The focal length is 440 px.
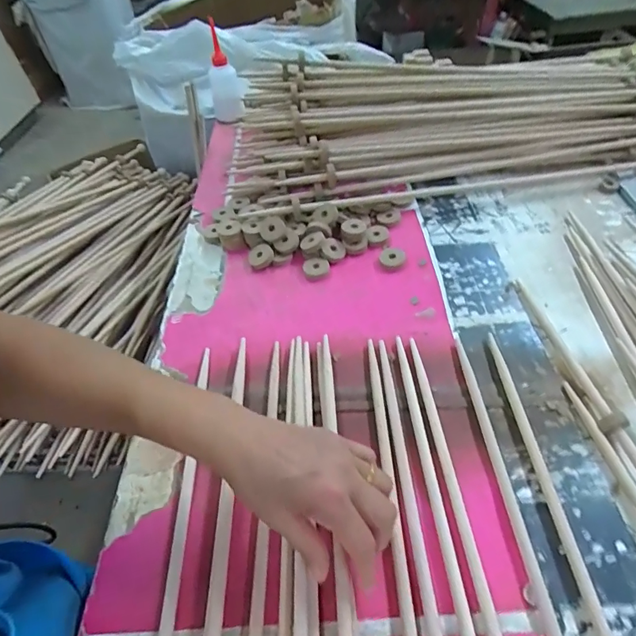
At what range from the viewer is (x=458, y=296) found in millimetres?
543

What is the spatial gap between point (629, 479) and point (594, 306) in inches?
8.34

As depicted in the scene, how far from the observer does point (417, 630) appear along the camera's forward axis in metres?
0.324

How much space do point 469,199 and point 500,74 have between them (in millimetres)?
226

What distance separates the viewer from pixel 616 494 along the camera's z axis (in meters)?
0.381

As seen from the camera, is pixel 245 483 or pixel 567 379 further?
pixel 567 379

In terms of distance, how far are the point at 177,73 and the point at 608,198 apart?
3.008 ft

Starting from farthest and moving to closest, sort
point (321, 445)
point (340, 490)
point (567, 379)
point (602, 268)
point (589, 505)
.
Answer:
point (602, 268) > point (567, 379) > point (589, 505) > point (321, 445) > point (340, 490)

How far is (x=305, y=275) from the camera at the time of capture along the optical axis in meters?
0.570

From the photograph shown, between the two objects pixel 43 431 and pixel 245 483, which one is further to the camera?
pixel 43 431

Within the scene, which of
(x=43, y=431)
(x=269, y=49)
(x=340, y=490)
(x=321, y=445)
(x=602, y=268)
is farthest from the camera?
(x=269, y=49)

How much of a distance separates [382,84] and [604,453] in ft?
1.998

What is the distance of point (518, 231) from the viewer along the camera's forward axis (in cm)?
61.2

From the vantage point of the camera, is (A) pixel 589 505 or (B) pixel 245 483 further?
(A) pixel 589 505

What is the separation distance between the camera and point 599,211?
0.631 m

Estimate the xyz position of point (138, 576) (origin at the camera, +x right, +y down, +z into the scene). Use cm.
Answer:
(-14.6, 21.1, 35.5)

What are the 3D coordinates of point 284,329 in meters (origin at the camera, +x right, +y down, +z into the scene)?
(-0.039, 0.014, 0.511)

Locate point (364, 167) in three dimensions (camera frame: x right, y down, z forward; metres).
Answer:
(0.070, -0.225, 0.651)

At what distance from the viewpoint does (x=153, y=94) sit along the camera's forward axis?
3.212ft

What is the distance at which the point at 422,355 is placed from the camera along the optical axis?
1.582 ft

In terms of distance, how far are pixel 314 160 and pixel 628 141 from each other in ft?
1.605

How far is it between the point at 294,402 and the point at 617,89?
70.2cm

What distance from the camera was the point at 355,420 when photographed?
440mm
